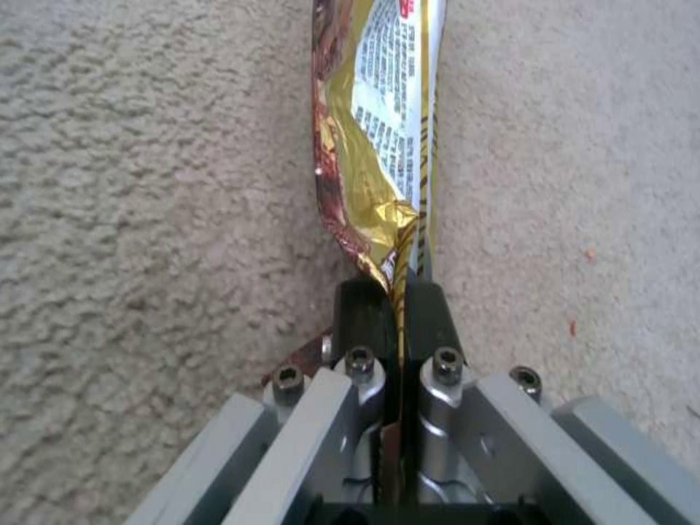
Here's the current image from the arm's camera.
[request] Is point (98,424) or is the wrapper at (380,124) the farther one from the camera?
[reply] wrapper at (380,124)
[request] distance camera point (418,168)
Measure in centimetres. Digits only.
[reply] 12.3
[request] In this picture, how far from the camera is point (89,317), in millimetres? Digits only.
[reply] 98
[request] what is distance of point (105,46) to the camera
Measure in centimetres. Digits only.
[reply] 13.1
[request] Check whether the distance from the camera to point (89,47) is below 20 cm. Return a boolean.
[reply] True
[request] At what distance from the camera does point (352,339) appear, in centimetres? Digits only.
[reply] 10.3
